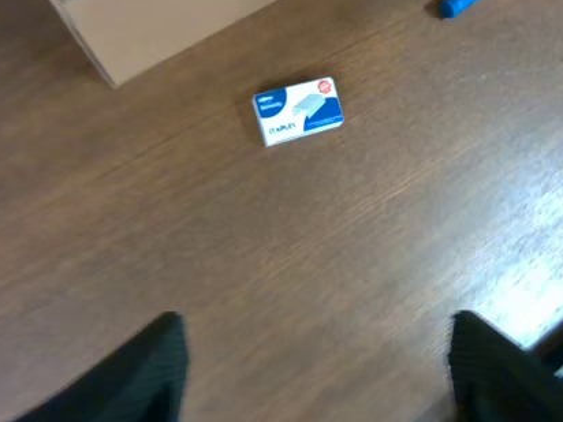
The cardboard box seen at (x=141, y=14) lies to the gripper's left.
The fingertips would draw level with the cardboard box seen at (x=141, y=14) after a forward move of 0.158 metres.
To be aimed dead at the cardboard box seen at (x=141, y=14), I should move in my camera view up.
